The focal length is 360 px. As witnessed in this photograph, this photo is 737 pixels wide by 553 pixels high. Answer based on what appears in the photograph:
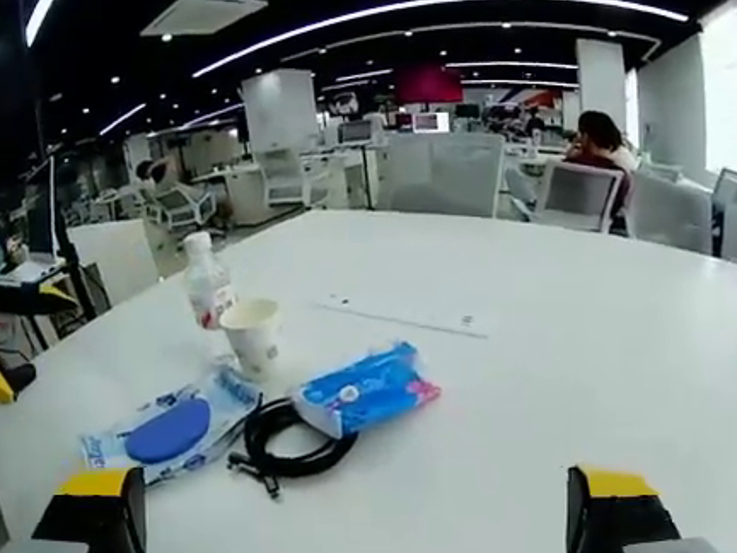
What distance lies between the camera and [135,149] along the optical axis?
16.452 ft

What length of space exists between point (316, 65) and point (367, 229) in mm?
5871

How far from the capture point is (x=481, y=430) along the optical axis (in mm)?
322

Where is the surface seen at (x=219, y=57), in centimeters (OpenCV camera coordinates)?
(-219.5, -342.1, 444.1)

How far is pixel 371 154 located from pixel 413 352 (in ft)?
13.821

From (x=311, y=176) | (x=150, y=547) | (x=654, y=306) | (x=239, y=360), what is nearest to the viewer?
(x=150, y=547)

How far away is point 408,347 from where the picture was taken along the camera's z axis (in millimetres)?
384

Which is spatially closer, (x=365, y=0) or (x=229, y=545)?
(x=229, y=545)

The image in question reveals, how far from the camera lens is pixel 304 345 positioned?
0.492 meters

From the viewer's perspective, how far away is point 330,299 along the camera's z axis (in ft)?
2.030

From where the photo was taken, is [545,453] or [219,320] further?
[219,320]

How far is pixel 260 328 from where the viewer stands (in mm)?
389

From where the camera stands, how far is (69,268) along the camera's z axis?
76.3cm

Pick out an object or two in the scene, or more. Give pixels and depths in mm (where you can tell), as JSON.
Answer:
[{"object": "bottle", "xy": [202, 279], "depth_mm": 405}, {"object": "flat white strip", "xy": [403, 314], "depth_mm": 548}, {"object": "packet", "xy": [161, 429], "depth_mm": 328}, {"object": "tissue pack", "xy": [365, 390], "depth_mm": 345}, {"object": "cup", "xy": [253, 333], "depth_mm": 387}, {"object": "cable", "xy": [294, 441]}]

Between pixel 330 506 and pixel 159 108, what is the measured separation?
6.944 meters

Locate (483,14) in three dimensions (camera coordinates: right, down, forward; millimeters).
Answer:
(1697, -3842, 4040)

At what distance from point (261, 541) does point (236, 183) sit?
441.7cm

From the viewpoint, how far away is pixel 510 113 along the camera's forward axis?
536.9 cm
